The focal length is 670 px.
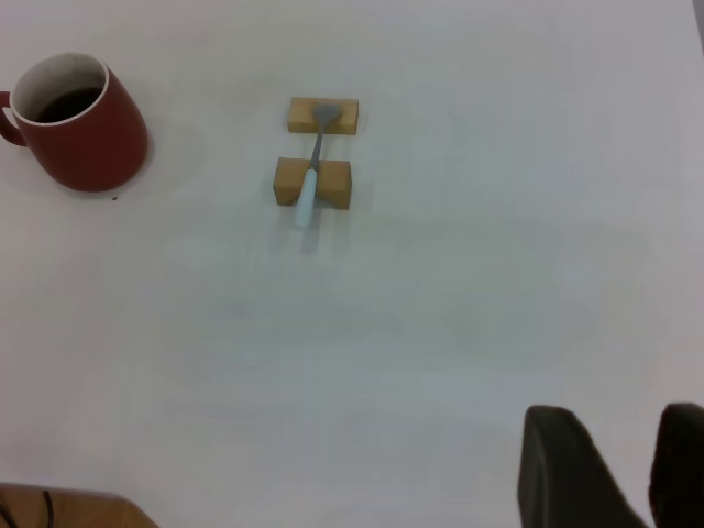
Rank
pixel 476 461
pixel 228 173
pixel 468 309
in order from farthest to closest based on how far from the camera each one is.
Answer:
pixel 228 173 → pixel 468 309 → pixel 476 461

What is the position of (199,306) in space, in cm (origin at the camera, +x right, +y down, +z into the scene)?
(-11.6, 2.9, 53.2)

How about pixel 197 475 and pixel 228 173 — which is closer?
pixel 197 475

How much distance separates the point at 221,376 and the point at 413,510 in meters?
0.168

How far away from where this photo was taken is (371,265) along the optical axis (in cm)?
54.5

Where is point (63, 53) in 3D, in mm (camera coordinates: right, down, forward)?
(-231, -177, 553)

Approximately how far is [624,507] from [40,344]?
1.676ft

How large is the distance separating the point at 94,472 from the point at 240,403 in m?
0.109

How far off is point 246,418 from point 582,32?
491 millimetres

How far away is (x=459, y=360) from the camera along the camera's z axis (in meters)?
0.502

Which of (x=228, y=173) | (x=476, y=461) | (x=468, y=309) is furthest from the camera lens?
(x=228, y=173)

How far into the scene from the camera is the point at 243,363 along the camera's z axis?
0.507 meters

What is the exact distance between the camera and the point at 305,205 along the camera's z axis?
20.20 inches

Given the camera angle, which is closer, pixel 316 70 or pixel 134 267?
pixel 134 267

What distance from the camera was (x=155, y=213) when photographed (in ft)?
1.891

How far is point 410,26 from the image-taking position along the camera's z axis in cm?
67.7

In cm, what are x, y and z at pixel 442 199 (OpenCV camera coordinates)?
(8.3, -6.0, 57.4)

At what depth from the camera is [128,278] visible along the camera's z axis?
21.48 inches

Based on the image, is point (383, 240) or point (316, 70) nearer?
point (383, 240)

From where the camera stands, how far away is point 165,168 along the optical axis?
599mm

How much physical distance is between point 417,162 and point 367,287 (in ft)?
0.437

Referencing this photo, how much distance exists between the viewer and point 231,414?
0.488 metres

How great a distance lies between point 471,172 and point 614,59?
195 millimetres
